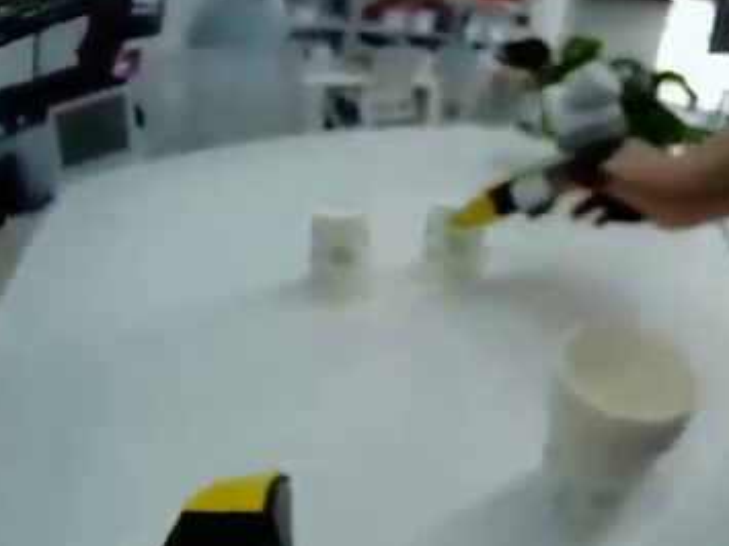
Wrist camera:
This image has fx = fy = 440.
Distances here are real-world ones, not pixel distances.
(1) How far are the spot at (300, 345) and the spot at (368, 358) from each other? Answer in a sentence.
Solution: The direct distance between the spot at (300, 345) and the spot at (368, 358) works out to 2.4in.
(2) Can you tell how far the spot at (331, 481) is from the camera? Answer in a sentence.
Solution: From the viewpoint of this photo, the spot at (331, 481) is 9.7in away.
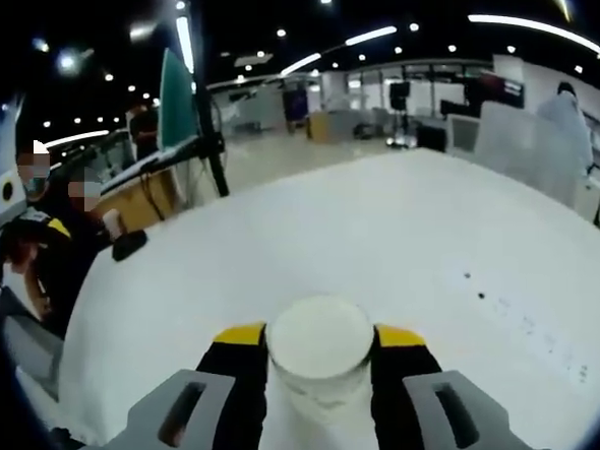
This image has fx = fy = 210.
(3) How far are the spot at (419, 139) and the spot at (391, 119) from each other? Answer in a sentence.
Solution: The direct distance between the spot at (419, 139) and the spot at (391, 119) works out to 47.2in.
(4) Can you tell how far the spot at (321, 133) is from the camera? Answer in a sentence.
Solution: From the viewpoint of this photo, the spot at (321, 133) is 184.6in away.
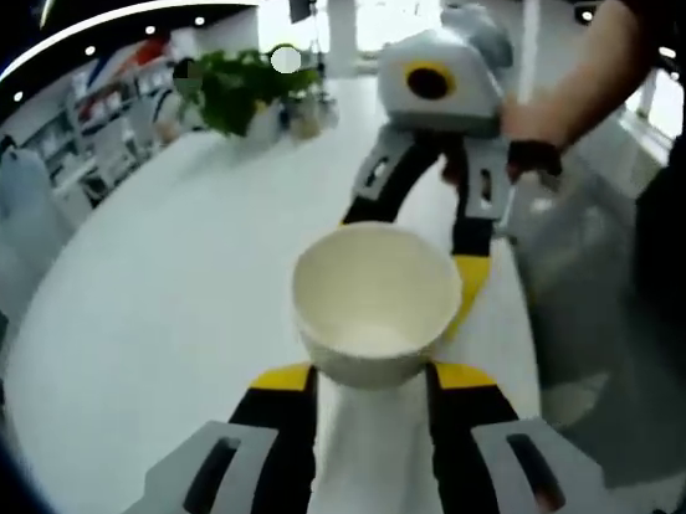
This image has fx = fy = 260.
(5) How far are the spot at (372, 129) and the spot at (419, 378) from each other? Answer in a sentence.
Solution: The direct distance between the spot at (372, 129) and the spot at (419, 378) works out to 25.2in.
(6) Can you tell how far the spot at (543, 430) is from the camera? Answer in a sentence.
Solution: From the viewpoint of this photo, the spot at (543, 430) is 1.8in away.
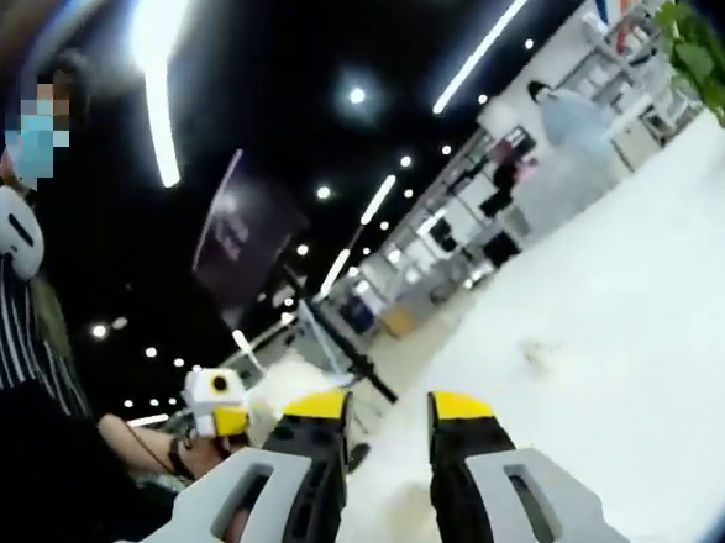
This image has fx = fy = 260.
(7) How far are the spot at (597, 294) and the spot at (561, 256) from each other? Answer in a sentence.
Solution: The direct distance between the spot at (597, 294) and the spot at (561, 256) works out to 13.7in.
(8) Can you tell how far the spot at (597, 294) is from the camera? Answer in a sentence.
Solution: From the viewpoint of this photo, the spot at (597, 294) is 13.2in away.
